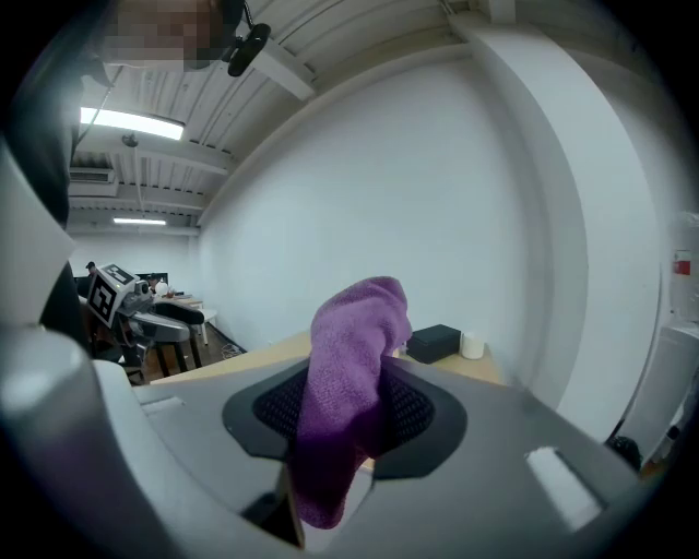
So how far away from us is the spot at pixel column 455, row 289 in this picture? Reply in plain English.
Depth: 721 mm.
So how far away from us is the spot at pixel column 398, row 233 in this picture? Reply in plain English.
Depth: 856 mm.
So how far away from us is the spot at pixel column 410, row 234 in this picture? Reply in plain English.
Depth: 825 mm.
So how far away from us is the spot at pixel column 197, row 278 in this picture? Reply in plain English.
Depth: 3312 mm.
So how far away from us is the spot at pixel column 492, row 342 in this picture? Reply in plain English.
Depth: 622 mm.
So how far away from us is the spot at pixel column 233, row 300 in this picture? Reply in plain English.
Depth: 2065 mm.
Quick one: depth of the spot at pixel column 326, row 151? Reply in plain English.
Depth: 1068 mm.
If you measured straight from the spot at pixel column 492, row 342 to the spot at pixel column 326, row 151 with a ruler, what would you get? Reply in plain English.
Around 1611 mm.
